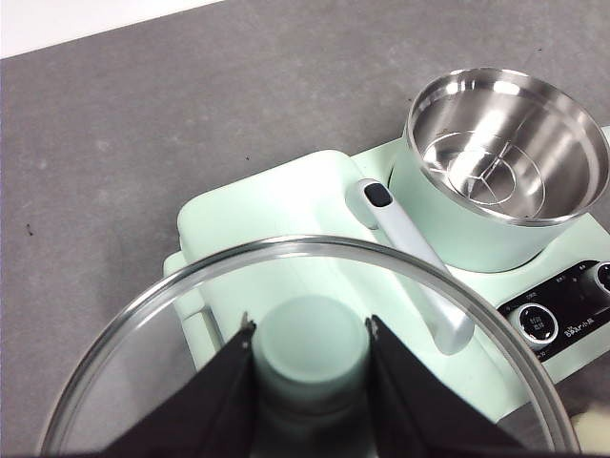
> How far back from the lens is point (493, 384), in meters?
roughly 0.288 meters
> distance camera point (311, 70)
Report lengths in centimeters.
roughly 57.5 centimeters
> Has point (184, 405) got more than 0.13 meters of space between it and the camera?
no
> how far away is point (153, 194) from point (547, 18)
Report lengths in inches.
roughly 24.6 inches
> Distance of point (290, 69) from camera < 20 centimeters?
no
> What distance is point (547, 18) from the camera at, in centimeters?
roughly 65.5 centimeters
